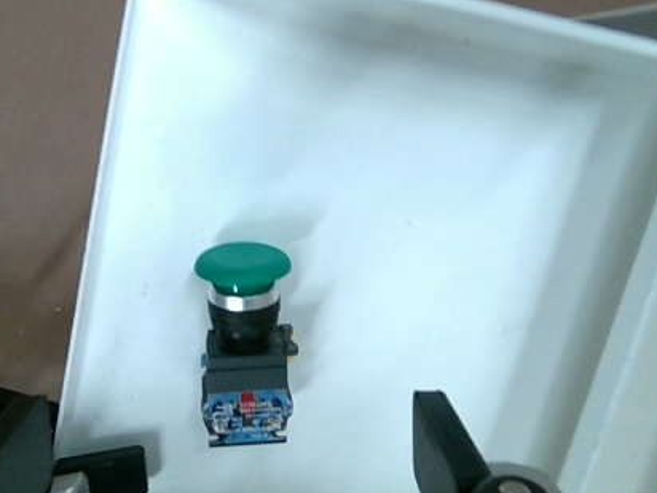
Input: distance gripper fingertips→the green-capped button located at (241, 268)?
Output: 8.2 centimetres
